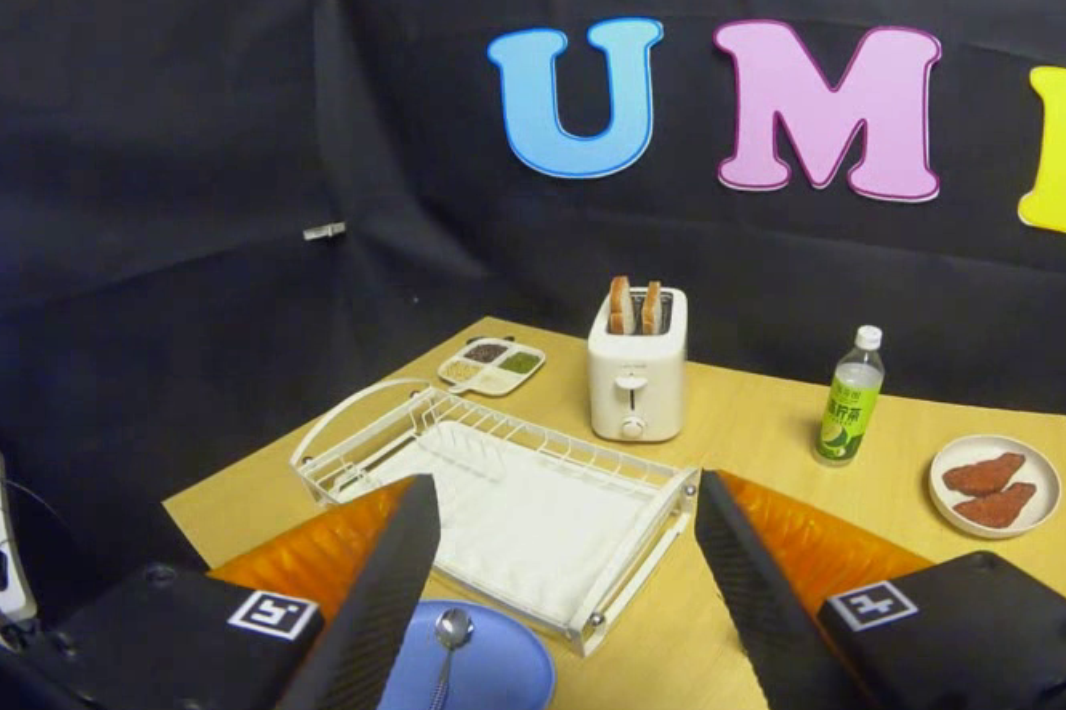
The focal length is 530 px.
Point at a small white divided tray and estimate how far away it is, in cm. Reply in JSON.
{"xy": [491, 366], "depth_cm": 85.0}
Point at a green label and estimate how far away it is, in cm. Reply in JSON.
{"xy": [851, 399], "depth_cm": 53.2}
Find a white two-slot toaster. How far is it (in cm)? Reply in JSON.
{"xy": [637, 372], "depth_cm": 61.3}
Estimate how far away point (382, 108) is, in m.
1.011
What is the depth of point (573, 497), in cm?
54.6
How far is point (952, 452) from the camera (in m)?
0.518
